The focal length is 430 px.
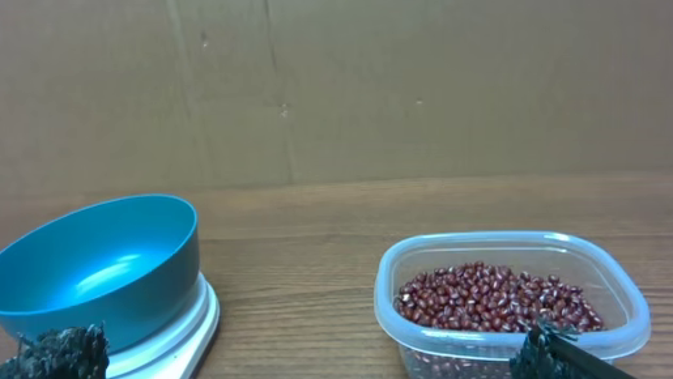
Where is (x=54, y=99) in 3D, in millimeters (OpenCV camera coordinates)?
(-452, -143, 653)

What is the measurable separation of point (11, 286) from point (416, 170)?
49.2 cm

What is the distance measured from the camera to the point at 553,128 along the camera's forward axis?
0.57 m

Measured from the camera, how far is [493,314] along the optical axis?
0.29 meters

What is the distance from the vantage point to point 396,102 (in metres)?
0.59

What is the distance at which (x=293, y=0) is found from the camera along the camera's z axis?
0.55m

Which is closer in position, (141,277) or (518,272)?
(141,277)

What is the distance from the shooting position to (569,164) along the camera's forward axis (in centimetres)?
58.9

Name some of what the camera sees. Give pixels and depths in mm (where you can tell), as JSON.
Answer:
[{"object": "blue bowl", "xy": [90, 275], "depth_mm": 389}, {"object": "white scale", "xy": [183, 340], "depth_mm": 329}, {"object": "clear tub", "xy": [515, 238]}, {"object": "table", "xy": [307, 314], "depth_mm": 382}]

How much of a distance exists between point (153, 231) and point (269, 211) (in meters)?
0.19

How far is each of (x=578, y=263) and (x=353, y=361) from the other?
181mm

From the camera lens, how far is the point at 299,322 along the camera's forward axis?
1.227ft

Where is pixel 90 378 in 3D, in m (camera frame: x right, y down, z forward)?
(-0.052, 0.040, 0.086)

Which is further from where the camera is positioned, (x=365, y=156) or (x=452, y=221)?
(x=365, y=156)

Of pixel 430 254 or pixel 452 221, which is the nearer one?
pixel 430 254

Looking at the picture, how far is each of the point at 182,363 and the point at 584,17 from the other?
56.9 cm

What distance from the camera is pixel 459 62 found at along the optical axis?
1.822 ft

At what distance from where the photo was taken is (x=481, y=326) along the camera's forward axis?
28.1 centimetres
